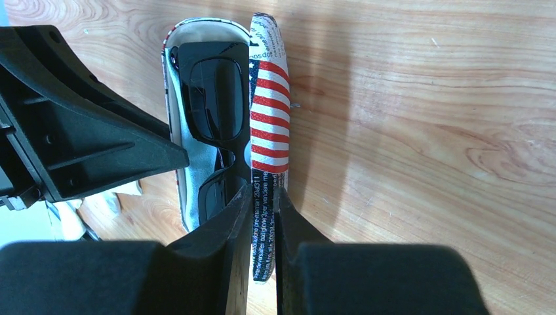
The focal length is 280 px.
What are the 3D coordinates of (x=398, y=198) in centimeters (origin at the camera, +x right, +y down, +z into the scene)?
(6.9, 2.4, 15.8)

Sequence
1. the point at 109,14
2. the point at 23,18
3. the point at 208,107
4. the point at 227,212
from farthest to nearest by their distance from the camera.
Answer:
the point at 23,18 > the point at 109,14 > the point at 208,107 > the point at 227,212

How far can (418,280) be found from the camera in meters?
0.03

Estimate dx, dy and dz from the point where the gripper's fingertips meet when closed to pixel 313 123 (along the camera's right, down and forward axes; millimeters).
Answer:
(30, -40, 29)

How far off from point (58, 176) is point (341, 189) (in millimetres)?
174

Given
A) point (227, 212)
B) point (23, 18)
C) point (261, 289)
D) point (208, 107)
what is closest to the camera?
point (227, 212)

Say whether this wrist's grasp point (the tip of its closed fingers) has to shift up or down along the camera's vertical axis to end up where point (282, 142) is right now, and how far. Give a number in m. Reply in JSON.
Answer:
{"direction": "up", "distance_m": 0.026}

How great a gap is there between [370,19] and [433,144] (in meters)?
0.07

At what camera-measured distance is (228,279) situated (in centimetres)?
6.7

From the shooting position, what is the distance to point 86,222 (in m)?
0.54

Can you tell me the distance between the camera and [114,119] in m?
0.17

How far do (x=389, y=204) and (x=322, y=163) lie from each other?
0.152ft

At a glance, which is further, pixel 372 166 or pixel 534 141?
pixel 372 166

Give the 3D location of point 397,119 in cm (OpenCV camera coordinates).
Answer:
(6.4, -1.9, 14.7)

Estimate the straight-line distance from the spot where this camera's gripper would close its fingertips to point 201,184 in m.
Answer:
0.06

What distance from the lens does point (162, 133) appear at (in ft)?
0.64

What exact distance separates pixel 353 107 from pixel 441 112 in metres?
0.04

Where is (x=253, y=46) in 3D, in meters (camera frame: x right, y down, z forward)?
(-0.010, -0.049, 0.127)

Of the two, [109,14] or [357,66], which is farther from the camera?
[109,14]

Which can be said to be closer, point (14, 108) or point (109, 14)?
point (14, 108)

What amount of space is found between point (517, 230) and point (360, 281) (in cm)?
14.3

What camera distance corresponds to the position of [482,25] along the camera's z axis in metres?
0.12

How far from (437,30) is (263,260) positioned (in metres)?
0.14

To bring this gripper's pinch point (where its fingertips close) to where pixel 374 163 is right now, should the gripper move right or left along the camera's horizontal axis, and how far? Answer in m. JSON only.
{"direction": "right", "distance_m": 0.062}

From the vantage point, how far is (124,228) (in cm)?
42.4

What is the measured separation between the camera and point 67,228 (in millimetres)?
557

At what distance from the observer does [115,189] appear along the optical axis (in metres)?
0.37
